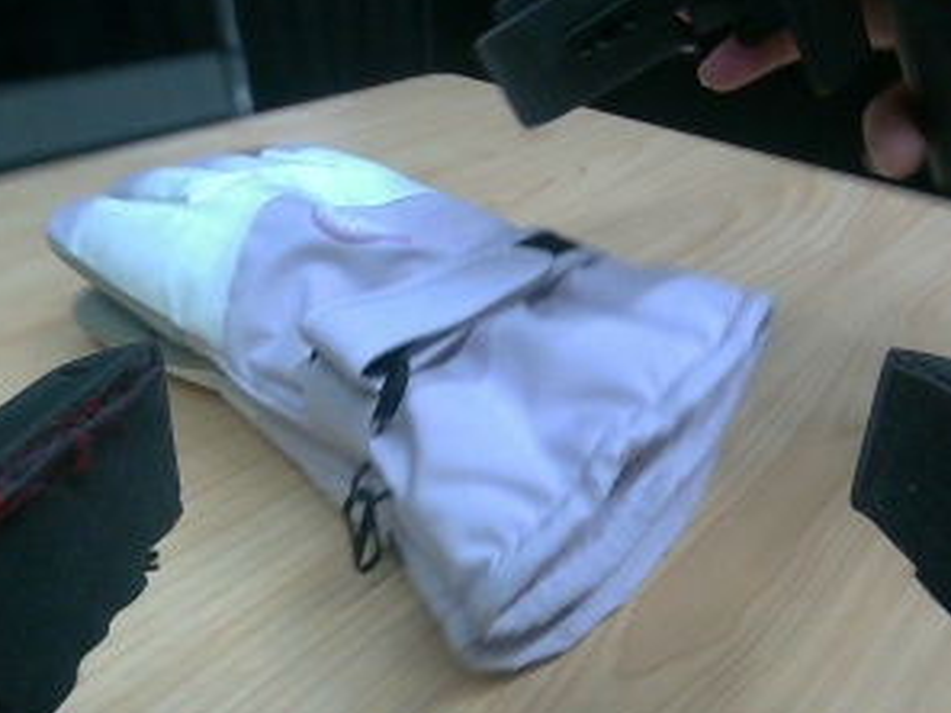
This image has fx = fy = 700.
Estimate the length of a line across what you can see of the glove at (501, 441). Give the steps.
Actual size ≈ 18.6 cm
Edges: (145, 322), (696, 507)
Size in pixels = √((696 - 145)² + (507 - 322)²) = 581 px
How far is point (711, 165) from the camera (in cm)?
45.1
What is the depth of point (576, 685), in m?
0.169
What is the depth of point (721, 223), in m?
0.381
